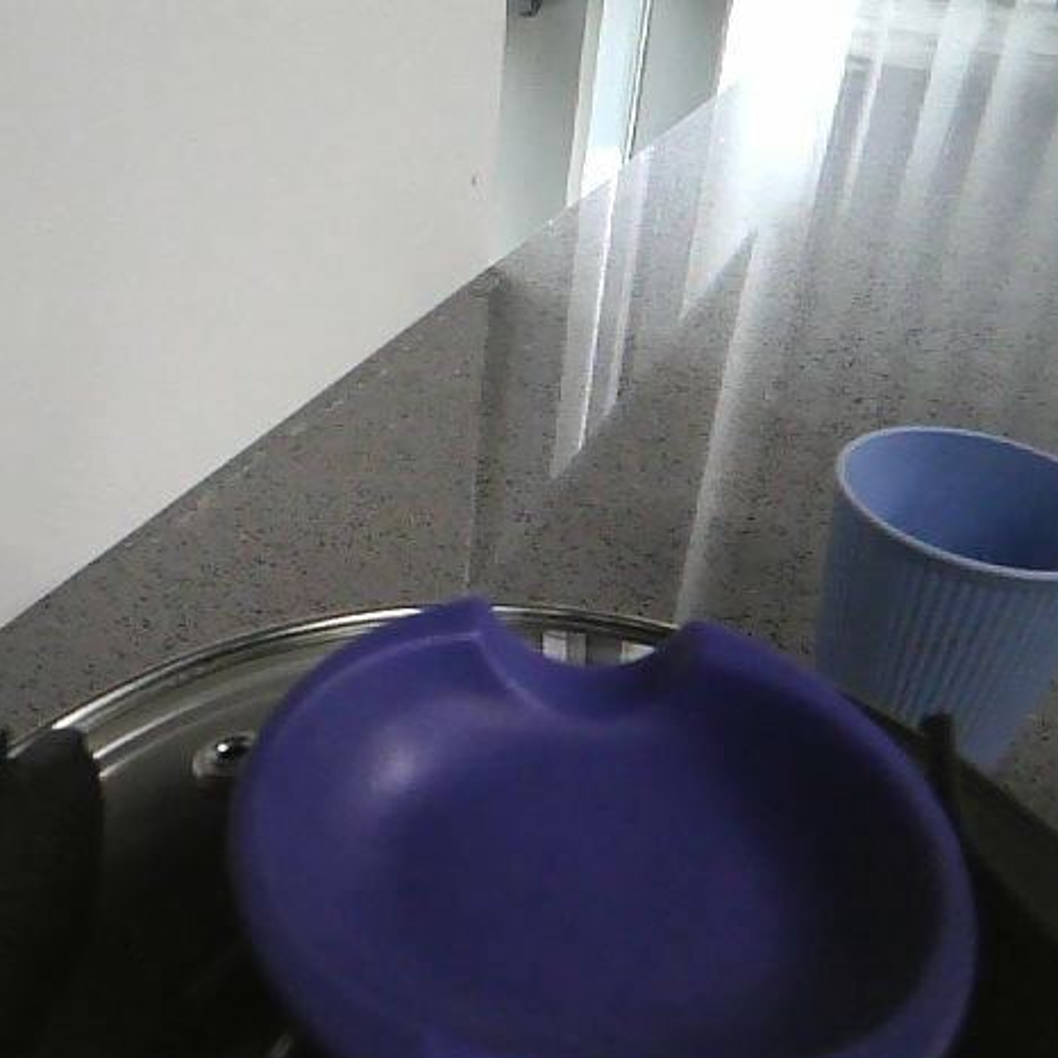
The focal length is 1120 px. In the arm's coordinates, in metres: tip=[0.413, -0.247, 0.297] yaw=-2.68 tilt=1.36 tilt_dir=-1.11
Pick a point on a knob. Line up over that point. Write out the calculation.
Knob: at (607, 872)
Where the gripper would land: (466, 817)
Gap right in the image ≈ 0.011 m
Gap up in the image ≈ -0.018 m
Image right, in the arm's axes = (cos(yaw), sin(yaw)) = (cos(-2.68), sin(-2.68)) = (-0.895, -0.445)
Image up, in the arm's axes = (-sin(yaw), cos(yaw)) = (0.445, -0.895)
Move = gap right · image right + gap up · image up = 0.011 · (-0.895, -0.445) + (-0.018) · (0.445, -0.895) = (-0.018, 0.011) m
New position = tip + move = (0.413, -0.247) + (-0.018, 0.011) = (0.395, -0.236) m
Length of the move = √((-0.018)² + 0.011²) = 0.021 m
Lined up to begin with (within 0.02 m)? 0.021 ≥ 0.02, so no
